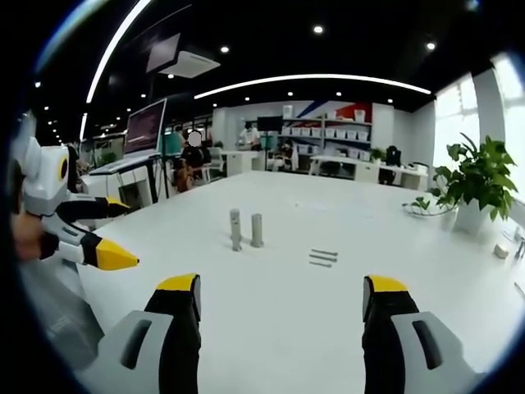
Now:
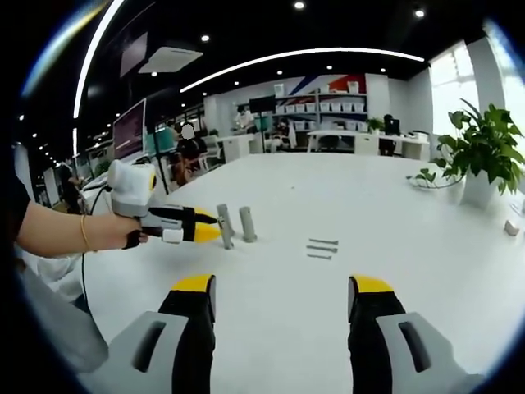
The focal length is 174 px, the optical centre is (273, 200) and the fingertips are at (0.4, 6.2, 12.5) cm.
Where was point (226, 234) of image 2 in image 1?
[236, 237]
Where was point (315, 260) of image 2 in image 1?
[316, 267]
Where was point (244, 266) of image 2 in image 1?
[250, 267]
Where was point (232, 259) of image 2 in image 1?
[239, 260]
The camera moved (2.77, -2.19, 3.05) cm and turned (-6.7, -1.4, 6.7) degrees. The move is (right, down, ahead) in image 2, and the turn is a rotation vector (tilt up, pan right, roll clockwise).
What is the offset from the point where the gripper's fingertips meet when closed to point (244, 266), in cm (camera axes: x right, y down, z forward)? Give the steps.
In image 1: (250, 267)
Lens distortion: small
Corrected for the turn = (250, 267) rotated by (6.7, 1.4, -6.7) degrees = (262, 246)
Shift in y = 246 − 266 = -20 px
Pixels from centre = 246 − 200 = 46 px
Depth = (focal length × move down − pixels from centre × move ahead) / shift = (174 × (-2.19) − 46 × 3.05) / (-20) = (-381.06 − 140.3) / (-20) = -521.36 / (-20) = 26.1 cm
Right of the camera ≈ -4.7 cm
Down from the camera ≈ 10.5 cm
Offset = (right, down, depth) − fingertips = (-4.7, 10.5, 26.1) − (0.4, 6.2, 12.5) = (-5.1, 4.3, 13.6) cm
Between the fingers? no
